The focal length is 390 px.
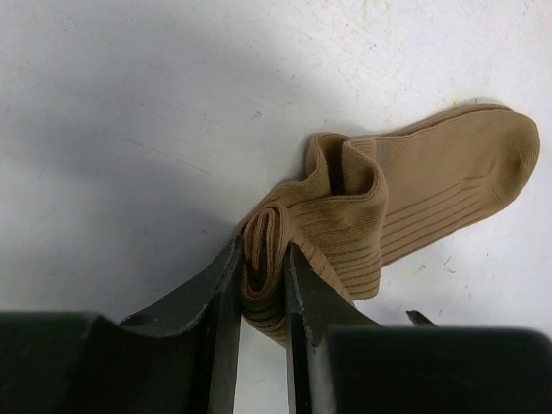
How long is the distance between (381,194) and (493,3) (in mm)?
127

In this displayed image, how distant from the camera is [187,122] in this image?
128mm

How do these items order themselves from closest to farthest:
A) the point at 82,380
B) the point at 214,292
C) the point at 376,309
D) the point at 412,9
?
1. the point at 82,380
2. the point at 214,292
3. the point at 412,9
4. the point at 376,309

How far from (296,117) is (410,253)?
0.400 ft

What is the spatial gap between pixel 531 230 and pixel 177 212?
34.5 cm

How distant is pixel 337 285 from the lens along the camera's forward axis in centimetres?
17.7

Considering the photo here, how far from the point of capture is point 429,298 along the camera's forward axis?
11.01 inches

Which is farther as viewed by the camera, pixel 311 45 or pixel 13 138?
pixel 311 45

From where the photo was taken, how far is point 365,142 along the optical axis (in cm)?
17.1

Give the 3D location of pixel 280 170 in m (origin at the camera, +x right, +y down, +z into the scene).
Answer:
(0.002, -0.015, 0.158)

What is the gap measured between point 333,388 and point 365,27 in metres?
0.155

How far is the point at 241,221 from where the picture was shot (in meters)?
0.156

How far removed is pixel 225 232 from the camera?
154mm

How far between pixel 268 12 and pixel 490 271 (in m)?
0.300

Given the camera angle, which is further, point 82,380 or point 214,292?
point 214,292

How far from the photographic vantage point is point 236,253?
0.131 meters

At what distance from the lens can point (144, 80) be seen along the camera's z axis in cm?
11.5

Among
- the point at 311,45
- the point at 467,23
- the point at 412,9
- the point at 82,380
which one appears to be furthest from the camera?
the point at 467,23

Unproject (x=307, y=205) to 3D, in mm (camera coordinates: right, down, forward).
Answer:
(13, -1, 160)

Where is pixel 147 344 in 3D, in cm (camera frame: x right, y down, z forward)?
(-1.1, 1.2, 3.3)

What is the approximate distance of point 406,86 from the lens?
0.596 feet

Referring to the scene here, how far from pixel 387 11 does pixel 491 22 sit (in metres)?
0.082

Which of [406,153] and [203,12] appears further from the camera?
[406,153]
